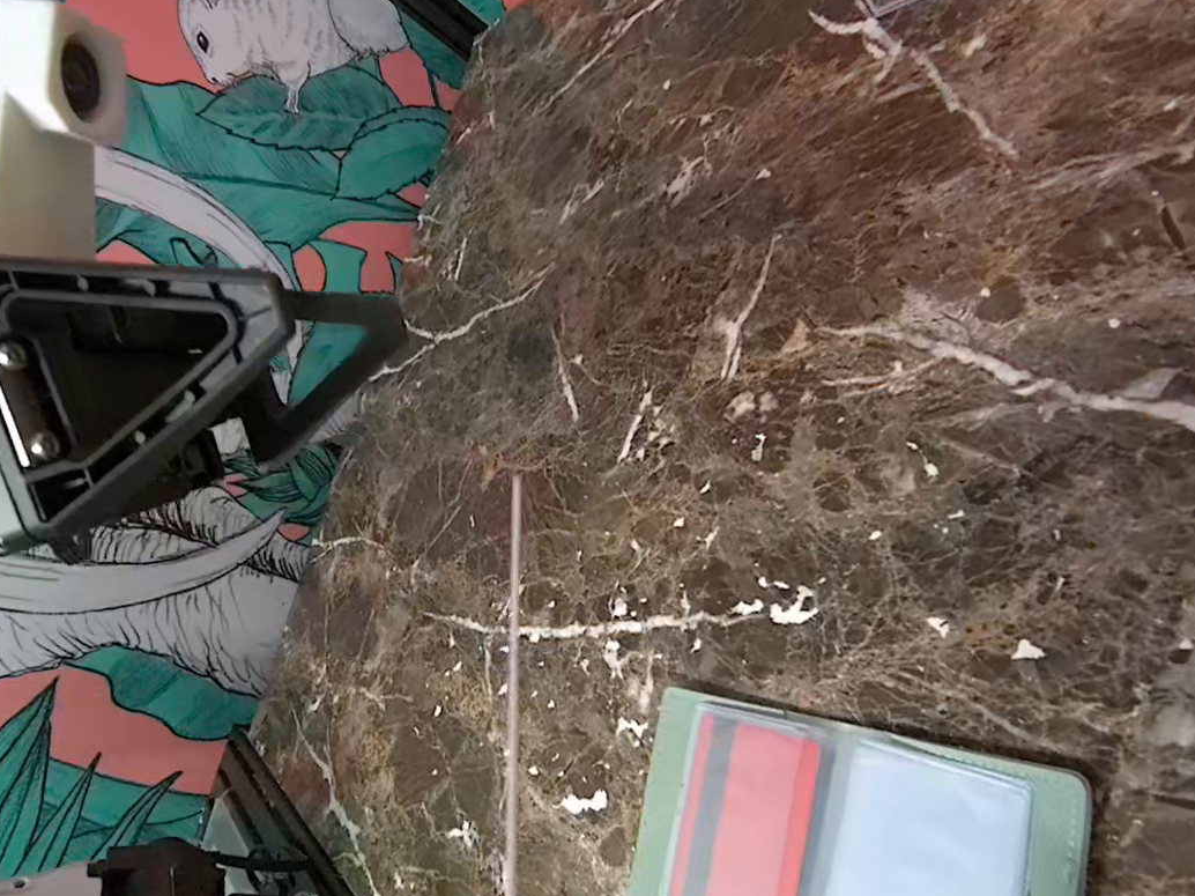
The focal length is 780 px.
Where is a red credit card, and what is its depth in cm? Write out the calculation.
Pixel: (744, 823)
Edge pixels: (675, 848), (802, 869)
Size in pixels = sqrt((802 - 675)^2 + (869 - 848)^2) = 129 px
Real size: about 5.1 cm
Depth = focal length * real size / size in pixels = 780 * 5.1 / 129 = 30.8 cm
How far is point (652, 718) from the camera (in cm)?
35.8
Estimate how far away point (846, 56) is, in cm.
37.5
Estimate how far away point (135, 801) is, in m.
0.77
